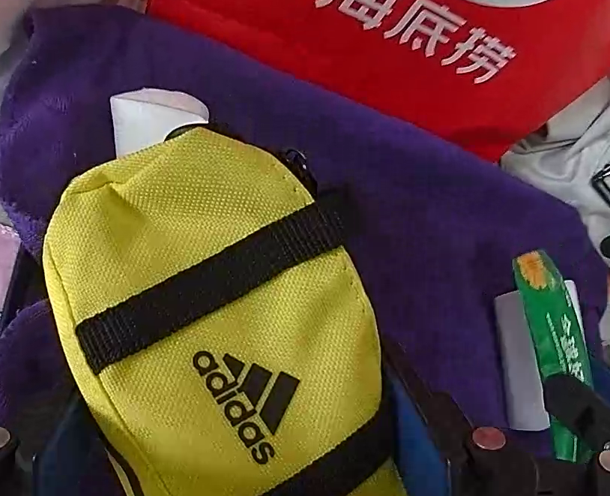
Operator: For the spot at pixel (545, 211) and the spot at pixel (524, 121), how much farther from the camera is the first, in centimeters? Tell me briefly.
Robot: 4.8 centimetres farther.
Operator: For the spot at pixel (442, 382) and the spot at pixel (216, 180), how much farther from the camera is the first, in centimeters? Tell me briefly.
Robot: 12.5 centimetres farther.
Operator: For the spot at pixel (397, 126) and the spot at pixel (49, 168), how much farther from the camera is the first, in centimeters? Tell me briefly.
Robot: 9.8 centimetres farther.
